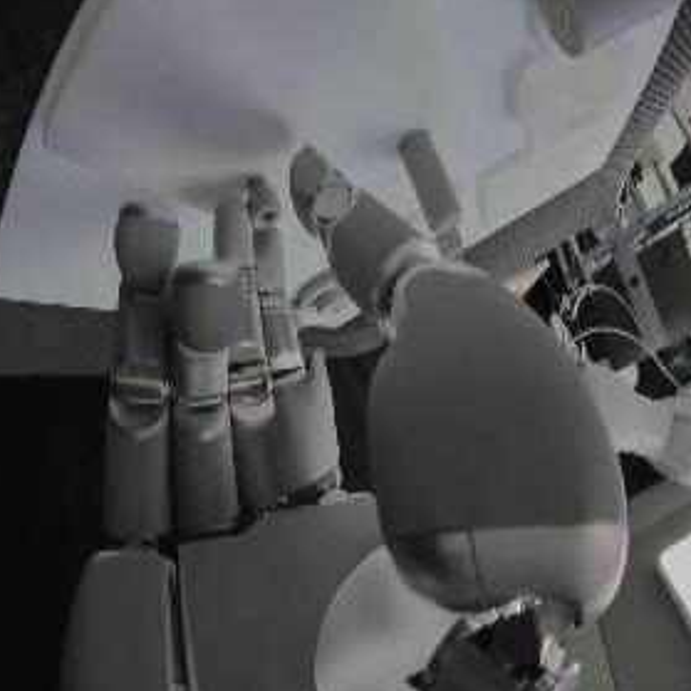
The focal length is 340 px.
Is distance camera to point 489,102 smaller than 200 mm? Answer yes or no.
yes
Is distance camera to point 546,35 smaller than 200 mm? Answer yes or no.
yes
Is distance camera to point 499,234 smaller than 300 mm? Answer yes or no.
no
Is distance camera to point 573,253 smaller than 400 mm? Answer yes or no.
no
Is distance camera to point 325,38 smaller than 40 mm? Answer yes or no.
no
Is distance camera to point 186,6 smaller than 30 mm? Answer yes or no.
no
